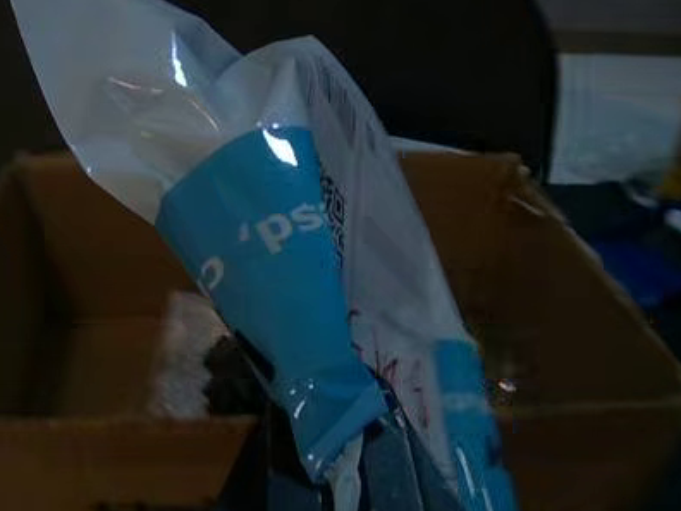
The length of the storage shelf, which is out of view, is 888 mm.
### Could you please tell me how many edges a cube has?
Twelve edges

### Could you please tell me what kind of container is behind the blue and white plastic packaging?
An open cardboard box

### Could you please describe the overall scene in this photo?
A shiny plastic packet in white and bright blue, with pale lettering and printed codes, fills the middle of the view. Behind it is a brown cardboard box with a few items inside, and the surroundings are dim.

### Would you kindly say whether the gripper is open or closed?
Closed on the packaging

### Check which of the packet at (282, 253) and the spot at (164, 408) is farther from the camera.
the spot at (164, 408)

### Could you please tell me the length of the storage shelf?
The storage shelf is 888 mm long.

